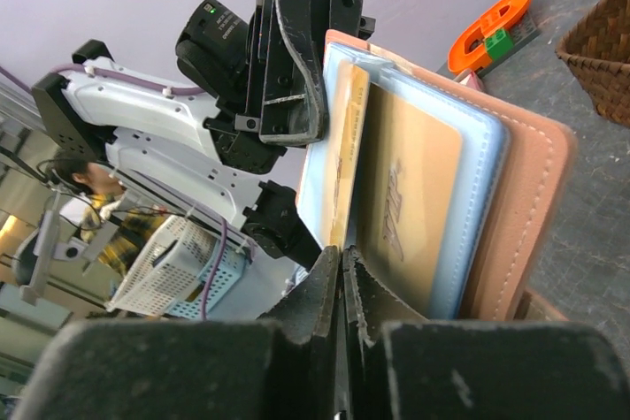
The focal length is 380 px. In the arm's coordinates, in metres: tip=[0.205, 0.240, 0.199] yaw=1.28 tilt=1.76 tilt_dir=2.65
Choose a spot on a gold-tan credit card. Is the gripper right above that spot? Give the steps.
Gold-tan credit card: at (345, 155)
Spot straight below the gripper: (576, 419)
Offset right in the image: about 0.027 m (measured parallel to the ground, though from here the point appears left of the landing spot)
Offset up in the image: about 0.012 m
Image right, in the arm's axes = (cos(yaw), sin(yaw)) = (cos(1.28), sin(1.28)) = (0.287, 0.958)
Image up, in the arm's axes = (-sin(yaw), cos(yaw)) = (-0.958, 0.287)
Move = offset right * image right + offset up * image up = 0.027 * (0.287, 0.958) + 0.012 * (-0.958, 0.287) = (-0.004, 0.029) m
New position = tip + move = (0.205, 0.240) + (-0.004, 0.029) = (0.201, 0.269) m
Length of the move = sqrt((-0.004)^2 + 0.029^2) = 0.029 m
Lined up (within 0.02 m)? 0.029 >= 0.02, so no
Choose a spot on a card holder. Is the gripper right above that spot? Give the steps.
Card holder: at (525, 200)
Spot straight below the gripper: (576, 419)
Offset right in the image: about 0.066 m (measured parallel to the ground, though from here the point appears left of the landing spot)
Offset up in the image: about -0.040 m (measured parallel to the ground, though from here the point appears above the landing spot)
Image right, in the arm's axes = (cos(yaw), sin(yaw)) = (cos(1.28), sin(1.28)) = (0.287, 0.958)
Image up, in the arm's axes = (-sin(yaw), cos(yaw)) = (-0.958, 0.287)
Move = offset right * image right + offset up * image up = 0.066 * (0.287, 0.958) + (-0.040) * (-0.958, 0.287) = (0.057, 0.052) m
New position = tip + move = (0.205, 0.240) + (0.057, 0.052) = (0.262, 0.292) m
Length of the move = sqrt(0.057^2 + 0.052^2) = 0.077 m
Lined up (within 0.02 m)? 0.077 >= 0.02, so no
